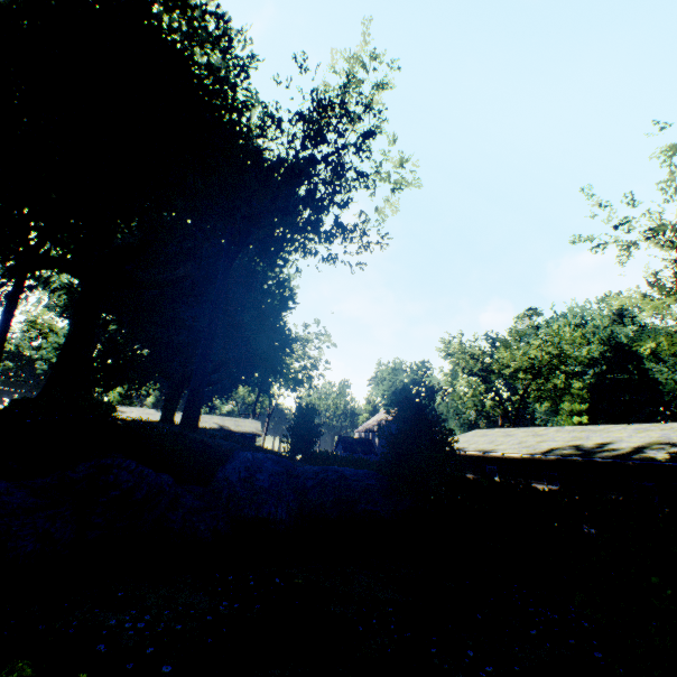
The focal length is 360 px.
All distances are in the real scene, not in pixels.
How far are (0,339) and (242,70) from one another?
2047 cm

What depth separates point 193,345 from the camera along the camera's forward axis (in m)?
37.4

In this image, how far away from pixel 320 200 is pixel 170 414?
3007 centimetres

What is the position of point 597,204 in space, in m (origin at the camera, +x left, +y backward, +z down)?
(-19.59, -27.17, -10.11)

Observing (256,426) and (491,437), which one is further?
(256,426)

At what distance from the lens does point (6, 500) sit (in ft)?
27.4

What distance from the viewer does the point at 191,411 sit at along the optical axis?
597 inches

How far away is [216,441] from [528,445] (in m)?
19.5

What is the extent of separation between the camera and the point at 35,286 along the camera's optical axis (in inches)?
1121

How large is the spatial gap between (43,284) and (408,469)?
109 ft

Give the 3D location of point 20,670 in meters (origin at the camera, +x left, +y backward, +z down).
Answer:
(3.81, -4.33, 3.98)

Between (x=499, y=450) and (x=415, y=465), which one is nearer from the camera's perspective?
(x=415, y=465)

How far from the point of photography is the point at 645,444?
17.7m

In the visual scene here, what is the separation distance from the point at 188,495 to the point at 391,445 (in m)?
6.91

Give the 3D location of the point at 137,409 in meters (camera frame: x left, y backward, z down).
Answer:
(27.38, -48.56, 9.70)

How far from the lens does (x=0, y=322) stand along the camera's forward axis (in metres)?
19.6

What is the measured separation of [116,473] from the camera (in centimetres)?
926

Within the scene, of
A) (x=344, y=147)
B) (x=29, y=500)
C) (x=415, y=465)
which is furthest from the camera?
(x=344, y=147)

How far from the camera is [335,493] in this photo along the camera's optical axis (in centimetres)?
1269

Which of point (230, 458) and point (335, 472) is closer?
point (335, 472)

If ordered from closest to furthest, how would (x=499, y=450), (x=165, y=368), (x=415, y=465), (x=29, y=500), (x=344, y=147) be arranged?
(x=29, y=500), (x=415, y=465), (x=344, y=147), (x=499, y=450), (x=165, y=368)

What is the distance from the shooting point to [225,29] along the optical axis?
66.6 ft

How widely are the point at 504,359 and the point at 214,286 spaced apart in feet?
113
